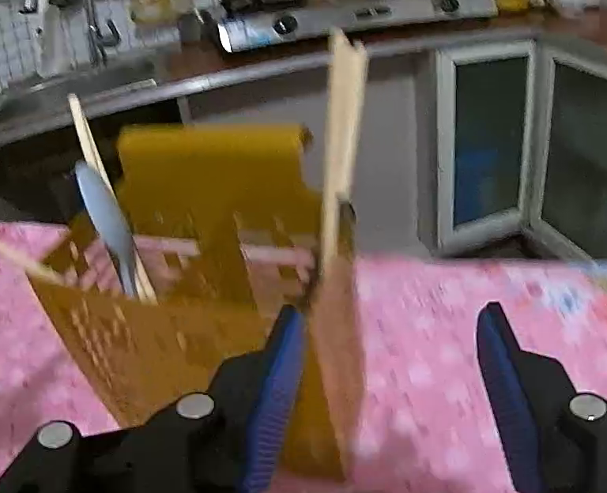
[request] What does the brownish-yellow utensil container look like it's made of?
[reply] Plastic
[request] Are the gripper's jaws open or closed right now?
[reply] The gripper's jaws are open.
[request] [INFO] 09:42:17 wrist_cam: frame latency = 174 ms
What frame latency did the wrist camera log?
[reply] 174 ms
[request] How far into the scene is the holder seen at [196, 324], counting from the camera? Roughly is fine.
[reply] 7 inches
[request] Give the depth of the chopstick seen at [341, 141] relative to the camera. Roughly is fine.
[reply] 8 inches
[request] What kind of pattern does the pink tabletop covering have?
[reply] A floral-looking print
